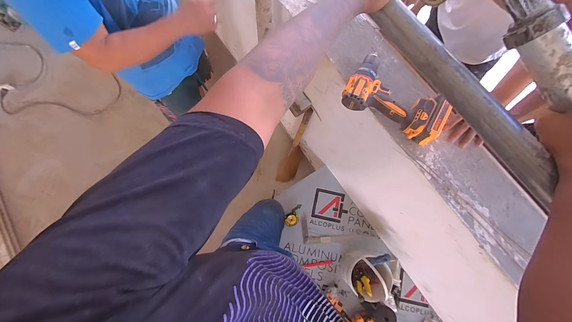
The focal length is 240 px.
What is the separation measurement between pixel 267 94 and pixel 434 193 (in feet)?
1.734

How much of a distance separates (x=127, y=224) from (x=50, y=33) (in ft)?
2.055

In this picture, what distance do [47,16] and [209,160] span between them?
59.8 centimetres

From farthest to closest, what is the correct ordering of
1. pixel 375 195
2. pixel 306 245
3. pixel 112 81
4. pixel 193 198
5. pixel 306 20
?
pixel 112 81 > pixel 306 245 > pixel 375 195 > pixel 306 20 > pixel 193 198

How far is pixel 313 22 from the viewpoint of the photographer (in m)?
0.323

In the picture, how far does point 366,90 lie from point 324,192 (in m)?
0.734

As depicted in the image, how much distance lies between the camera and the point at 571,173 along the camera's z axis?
1.011ft

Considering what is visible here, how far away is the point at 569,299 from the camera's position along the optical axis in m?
0.281

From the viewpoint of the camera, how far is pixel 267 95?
0.904 ft

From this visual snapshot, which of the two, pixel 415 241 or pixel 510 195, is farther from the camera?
pixel 415 241

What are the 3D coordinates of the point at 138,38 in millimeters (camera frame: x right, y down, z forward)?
(-382, -318, 628)

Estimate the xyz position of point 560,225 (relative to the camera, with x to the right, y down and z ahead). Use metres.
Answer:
(0.346, 0.081, 0.305)

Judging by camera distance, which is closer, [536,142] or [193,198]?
[193,198]

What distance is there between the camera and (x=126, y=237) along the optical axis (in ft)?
0.576

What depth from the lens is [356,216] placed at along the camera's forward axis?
1219mm

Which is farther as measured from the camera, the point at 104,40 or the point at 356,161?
the point at 356,161

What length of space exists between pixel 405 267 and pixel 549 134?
3.137 ft

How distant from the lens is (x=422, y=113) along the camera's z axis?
0.551 metres

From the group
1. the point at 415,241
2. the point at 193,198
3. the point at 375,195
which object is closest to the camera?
the point at 193,198

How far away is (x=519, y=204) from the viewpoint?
0.572 meters

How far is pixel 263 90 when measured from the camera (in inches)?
10.67

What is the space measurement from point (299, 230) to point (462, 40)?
3.524 ft

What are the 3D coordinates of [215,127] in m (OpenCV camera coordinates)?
(-0.068, -0.033, 0.234)
